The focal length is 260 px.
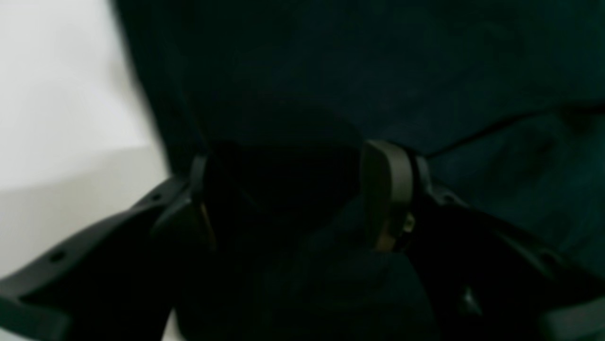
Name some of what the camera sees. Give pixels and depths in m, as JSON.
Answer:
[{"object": "black t-shirt", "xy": [377, 70], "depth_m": 0.125}]

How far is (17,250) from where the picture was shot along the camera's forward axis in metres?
0.13

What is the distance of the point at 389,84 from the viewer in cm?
12.8

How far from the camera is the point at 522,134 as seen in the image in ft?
0.47

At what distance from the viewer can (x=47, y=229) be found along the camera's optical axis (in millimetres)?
125

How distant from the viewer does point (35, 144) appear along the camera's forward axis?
118 millimetres

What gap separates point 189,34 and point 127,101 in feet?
0.14

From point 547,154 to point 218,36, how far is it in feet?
0.61

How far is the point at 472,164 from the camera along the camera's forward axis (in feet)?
0.47

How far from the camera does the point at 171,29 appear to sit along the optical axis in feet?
0.38

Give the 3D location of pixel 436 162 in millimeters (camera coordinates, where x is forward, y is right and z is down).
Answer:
(142, 71, -6)

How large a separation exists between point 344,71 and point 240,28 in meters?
0.05

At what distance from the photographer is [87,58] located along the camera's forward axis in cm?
11.3

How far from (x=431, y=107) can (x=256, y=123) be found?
3.58 inches

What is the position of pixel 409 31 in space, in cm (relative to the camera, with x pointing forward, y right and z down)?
(12.5, 5.0, -7.0)

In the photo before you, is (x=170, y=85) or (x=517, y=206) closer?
(x=170, y=85)
